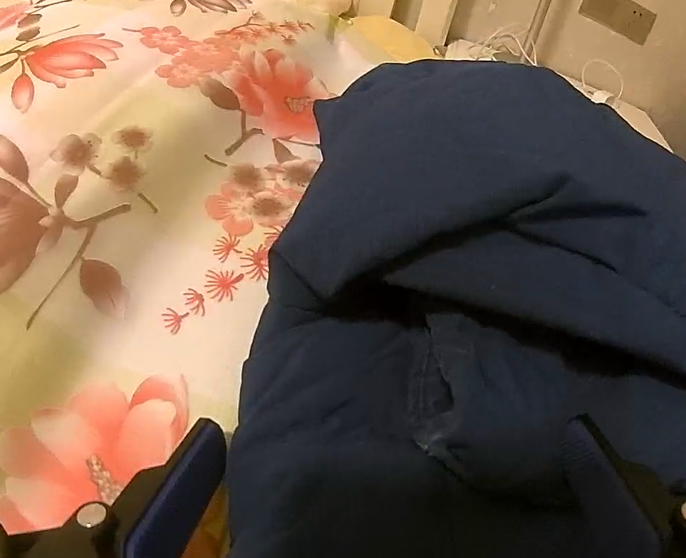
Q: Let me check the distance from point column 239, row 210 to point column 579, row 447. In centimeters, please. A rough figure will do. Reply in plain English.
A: Around 14 cm.
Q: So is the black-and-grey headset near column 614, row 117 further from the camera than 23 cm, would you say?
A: This image doesn't seem to have a black-and-grey headset in it.
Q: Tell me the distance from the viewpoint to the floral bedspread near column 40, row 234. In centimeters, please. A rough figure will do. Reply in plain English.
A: I'd say 11 cm.
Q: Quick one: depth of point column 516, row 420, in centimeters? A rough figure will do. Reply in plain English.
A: I'd estimate 10 cm.
